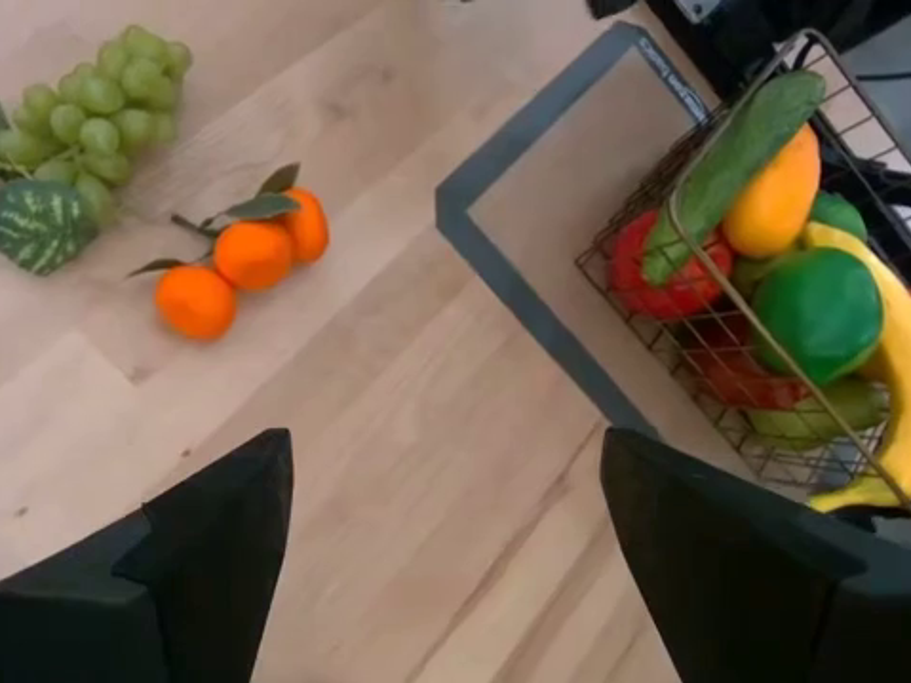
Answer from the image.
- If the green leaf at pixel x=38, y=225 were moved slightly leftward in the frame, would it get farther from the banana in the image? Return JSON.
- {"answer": "yes"}
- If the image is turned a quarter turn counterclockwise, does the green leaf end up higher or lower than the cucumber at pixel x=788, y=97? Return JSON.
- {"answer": "lower"}
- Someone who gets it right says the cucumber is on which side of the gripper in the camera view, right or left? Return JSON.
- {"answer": "right"}
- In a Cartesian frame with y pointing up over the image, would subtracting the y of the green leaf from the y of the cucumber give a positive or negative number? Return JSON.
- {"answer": "positive"}
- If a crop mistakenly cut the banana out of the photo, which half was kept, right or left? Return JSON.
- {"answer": "left"}
